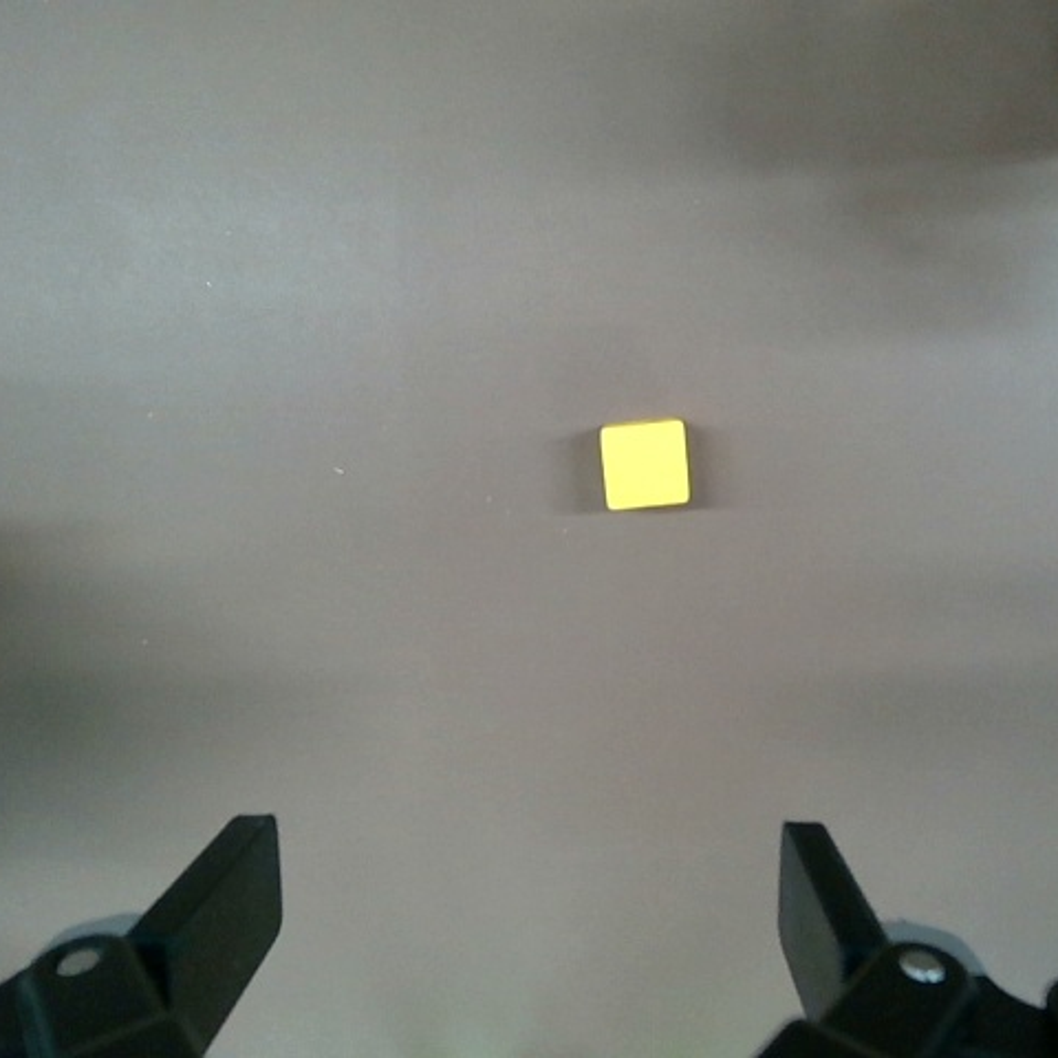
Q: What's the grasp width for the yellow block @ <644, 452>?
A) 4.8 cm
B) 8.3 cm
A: A
